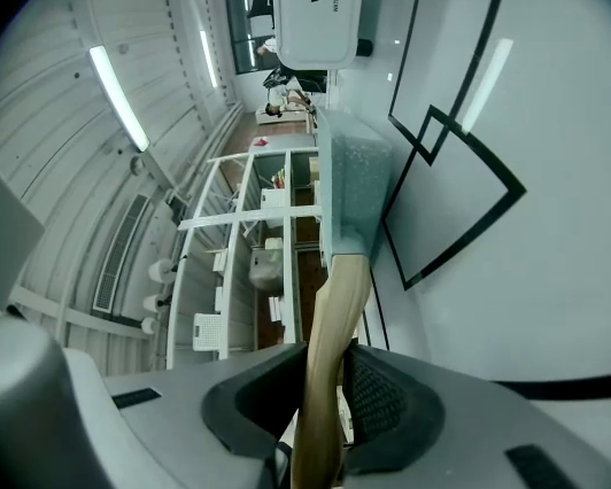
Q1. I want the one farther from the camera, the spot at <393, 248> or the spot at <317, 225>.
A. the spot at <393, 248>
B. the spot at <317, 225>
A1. B

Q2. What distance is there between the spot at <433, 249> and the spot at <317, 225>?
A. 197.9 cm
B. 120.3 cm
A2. A

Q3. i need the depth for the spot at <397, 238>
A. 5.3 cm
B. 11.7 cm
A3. B

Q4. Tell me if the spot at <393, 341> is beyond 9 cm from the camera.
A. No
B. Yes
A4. B

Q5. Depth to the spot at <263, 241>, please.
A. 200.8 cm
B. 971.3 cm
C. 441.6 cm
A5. A

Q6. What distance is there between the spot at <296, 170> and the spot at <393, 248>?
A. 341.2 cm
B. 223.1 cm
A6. B

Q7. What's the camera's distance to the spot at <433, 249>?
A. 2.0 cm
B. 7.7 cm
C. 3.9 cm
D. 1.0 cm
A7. B

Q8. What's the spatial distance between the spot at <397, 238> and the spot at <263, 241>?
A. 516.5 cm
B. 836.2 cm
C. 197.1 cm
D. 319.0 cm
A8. C

